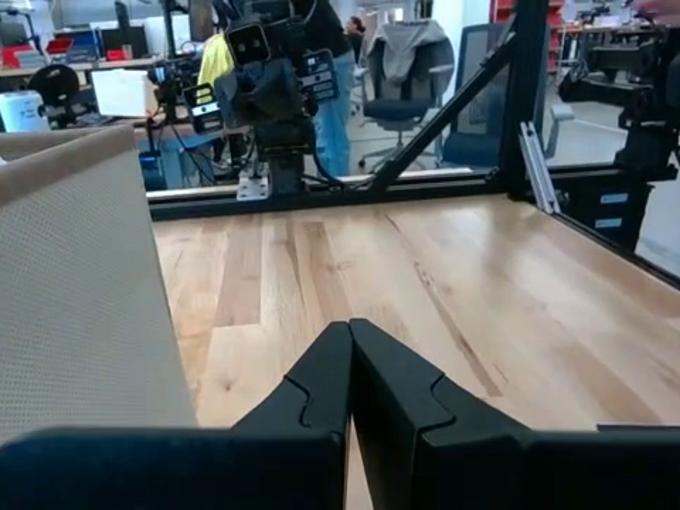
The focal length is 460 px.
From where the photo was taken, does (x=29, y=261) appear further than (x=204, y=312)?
No

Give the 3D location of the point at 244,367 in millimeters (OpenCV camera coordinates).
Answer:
(-81, 95, 383)

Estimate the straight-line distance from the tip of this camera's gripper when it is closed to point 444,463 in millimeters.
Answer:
56

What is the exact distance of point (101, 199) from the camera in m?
0.15

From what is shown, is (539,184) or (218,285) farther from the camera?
(539,184)

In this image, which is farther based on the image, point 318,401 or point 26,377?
point 26,377

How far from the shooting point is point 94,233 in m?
0.14

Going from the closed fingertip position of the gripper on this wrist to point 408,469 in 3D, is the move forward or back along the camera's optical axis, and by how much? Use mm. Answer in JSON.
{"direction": "back", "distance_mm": 43}

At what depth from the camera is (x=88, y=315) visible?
0.14 m

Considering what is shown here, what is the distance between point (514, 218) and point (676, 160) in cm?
36.6

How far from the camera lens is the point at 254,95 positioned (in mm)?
497

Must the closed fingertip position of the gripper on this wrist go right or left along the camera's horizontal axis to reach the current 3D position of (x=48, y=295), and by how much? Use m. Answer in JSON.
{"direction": "left", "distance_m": 0.082}

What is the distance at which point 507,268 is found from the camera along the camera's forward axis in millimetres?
540

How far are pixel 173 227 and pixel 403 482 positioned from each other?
69.6 cm

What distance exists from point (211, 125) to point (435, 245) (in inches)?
12.60

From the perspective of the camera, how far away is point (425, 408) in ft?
0.21

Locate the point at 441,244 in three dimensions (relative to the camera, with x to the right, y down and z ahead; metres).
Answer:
(0.130, -0.014, 0.608)

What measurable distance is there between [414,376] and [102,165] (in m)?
0.13

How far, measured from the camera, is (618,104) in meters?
0.85

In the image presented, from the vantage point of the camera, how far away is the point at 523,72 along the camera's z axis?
28.21 inches

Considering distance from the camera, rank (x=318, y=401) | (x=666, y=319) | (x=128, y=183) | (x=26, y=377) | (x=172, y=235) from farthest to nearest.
(x=172, y=235) > (x=666, y=319) > (x=128, y=183) > (x=26, y=377) > (x=318, y=401)

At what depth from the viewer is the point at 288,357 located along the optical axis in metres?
0.39

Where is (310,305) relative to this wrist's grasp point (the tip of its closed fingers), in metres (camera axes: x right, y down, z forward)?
(-0.033, 0.031, 0.364)

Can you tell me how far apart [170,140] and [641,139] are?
6.517ft

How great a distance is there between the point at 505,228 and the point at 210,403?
47.6 centimetres

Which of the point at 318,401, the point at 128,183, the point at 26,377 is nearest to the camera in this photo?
the point at 318,401

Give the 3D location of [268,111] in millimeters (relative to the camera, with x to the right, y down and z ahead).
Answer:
(-81, -161, 510)
